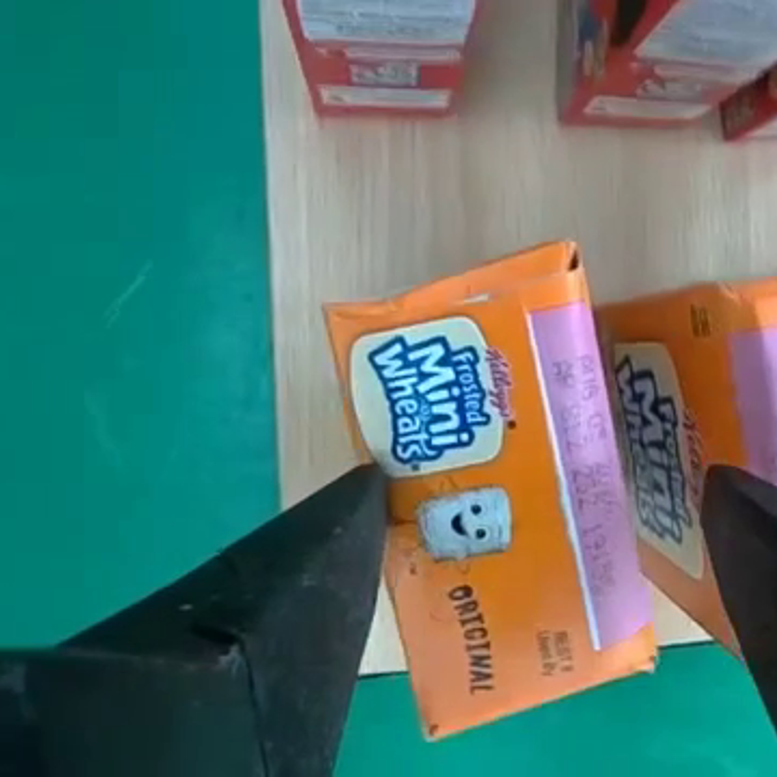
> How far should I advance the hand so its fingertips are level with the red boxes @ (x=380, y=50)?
8.9 centimetres or so.
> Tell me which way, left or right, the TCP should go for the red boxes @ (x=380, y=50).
Left, no doubt.
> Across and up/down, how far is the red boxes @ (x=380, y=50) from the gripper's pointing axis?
The gripper should go 3.8 centimetres to the left and 7.3 centimetres up.
